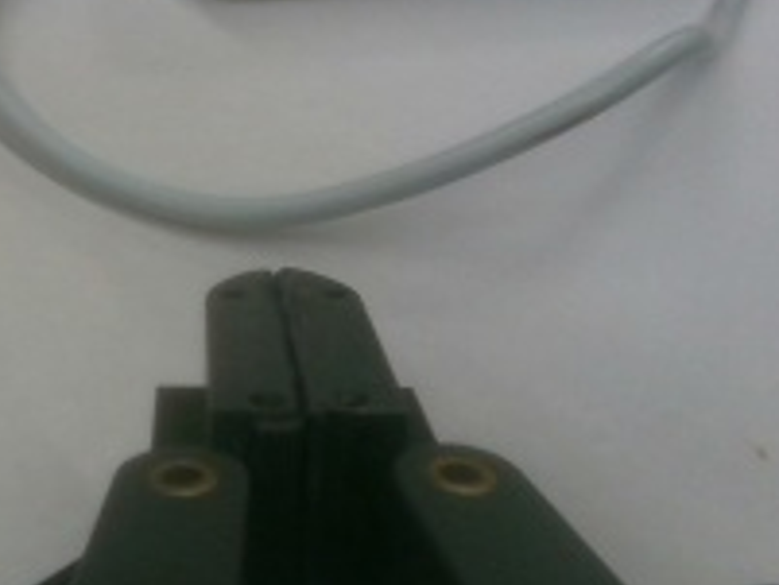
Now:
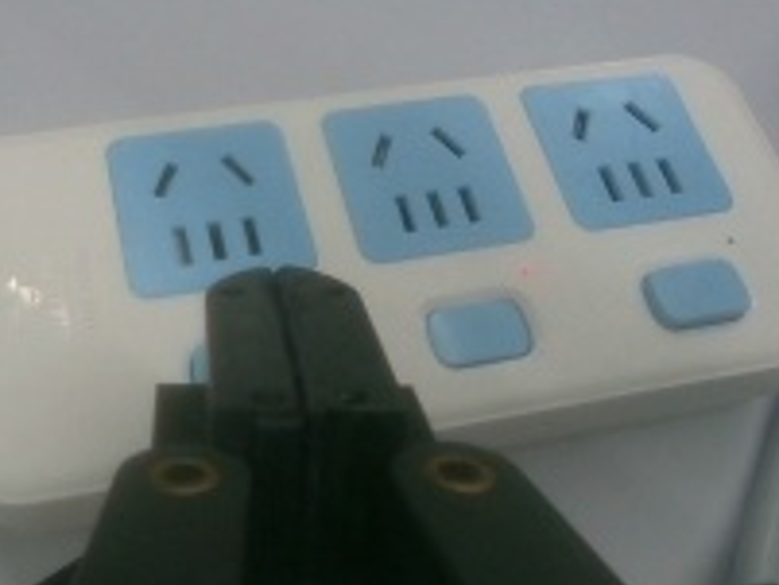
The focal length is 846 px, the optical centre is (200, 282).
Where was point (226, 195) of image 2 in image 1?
out of view
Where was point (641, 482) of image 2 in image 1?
[640, 2]
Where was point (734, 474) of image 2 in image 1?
[704, 2]
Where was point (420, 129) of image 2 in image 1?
out of view
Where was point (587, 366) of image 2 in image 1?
out of view
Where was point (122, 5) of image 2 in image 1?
out of view
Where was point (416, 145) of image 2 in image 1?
out of view
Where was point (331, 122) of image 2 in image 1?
out of view
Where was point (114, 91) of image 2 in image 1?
out of view
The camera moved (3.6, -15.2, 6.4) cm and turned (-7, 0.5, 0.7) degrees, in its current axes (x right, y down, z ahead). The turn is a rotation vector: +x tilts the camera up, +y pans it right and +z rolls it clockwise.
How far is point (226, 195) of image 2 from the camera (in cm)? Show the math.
Same point in image 1: out of view, so can't triangulate
Estimated depth ≈ 15.6 cm
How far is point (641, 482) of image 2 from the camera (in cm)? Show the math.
Same point in image 1: (640, 2)
Lens distortion: small
Corrected for the turn = (640, 2) rotated by (7, -0.5, -0.7) degrees = (648, -122)
Parallax in y = -122 − 482 = -604 px
Pixels from centre = -122 − 282 = -404 px
Depth = (focal length × move down − pixels from centre × move ahead) ÷ parallax = (846 × (-15.2) − (-404) × 6.4) ÷ (-604) = (-12859.2 − (-2585.6)) ÷ (-604) = -10273.6 ÷ (-604) = 17.0 cm
